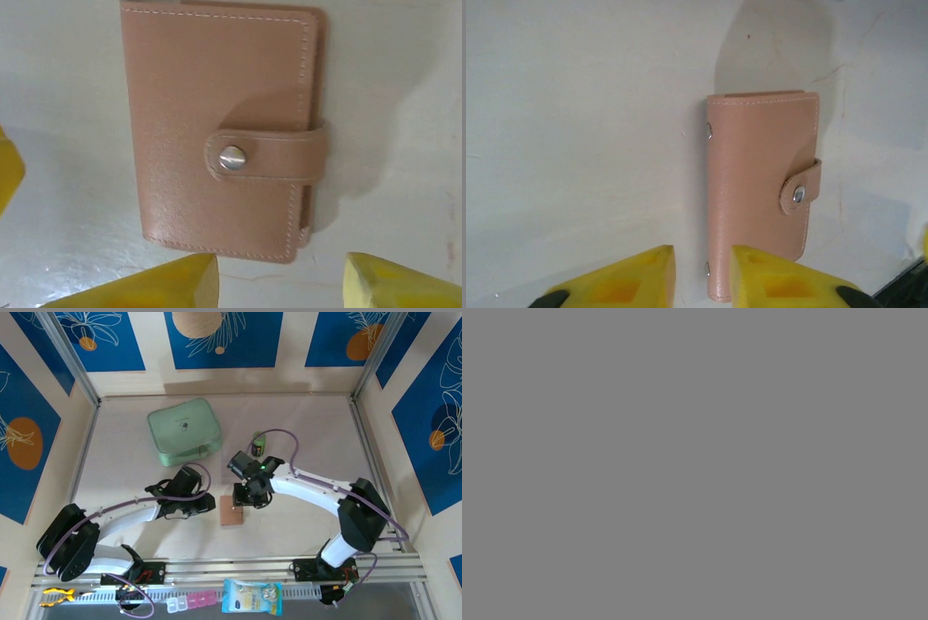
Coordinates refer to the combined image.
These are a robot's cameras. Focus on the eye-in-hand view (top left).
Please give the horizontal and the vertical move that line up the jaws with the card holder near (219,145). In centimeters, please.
2 cm left, 0 cm up
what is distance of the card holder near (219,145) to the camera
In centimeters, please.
14 cm
